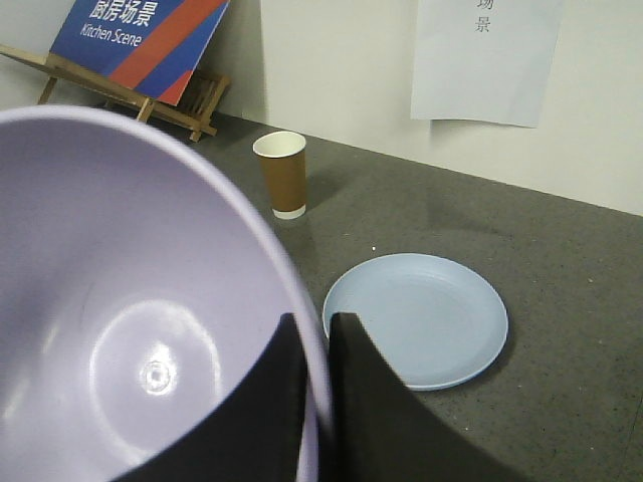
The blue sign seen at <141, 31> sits 107 centimetres from the camera.
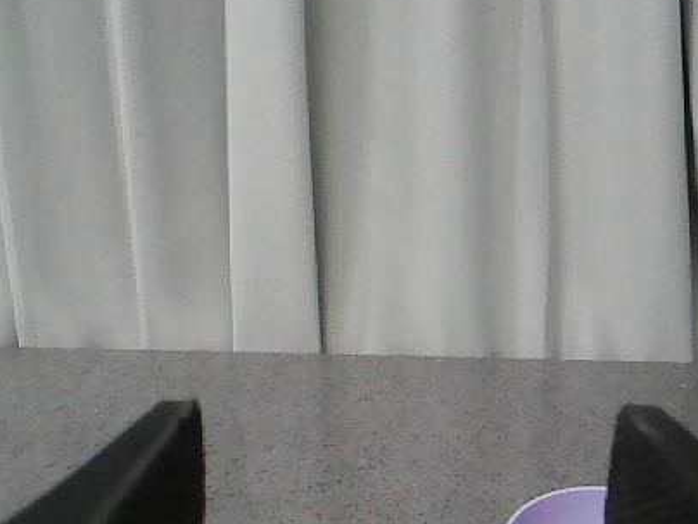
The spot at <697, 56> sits 74 centimetres from the camera.
